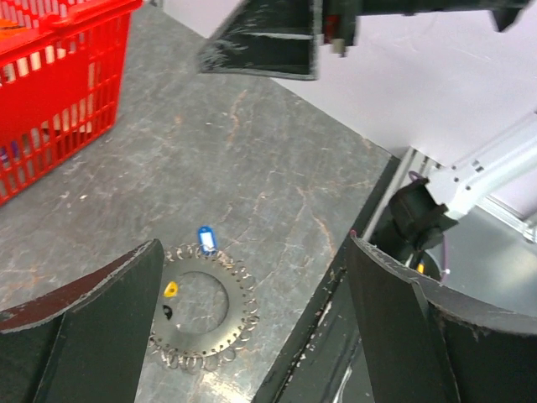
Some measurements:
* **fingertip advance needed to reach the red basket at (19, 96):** 0.256 m
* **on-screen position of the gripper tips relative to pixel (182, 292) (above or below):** above
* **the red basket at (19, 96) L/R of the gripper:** left
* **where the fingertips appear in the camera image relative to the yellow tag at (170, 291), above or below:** above
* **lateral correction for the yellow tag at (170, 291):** left
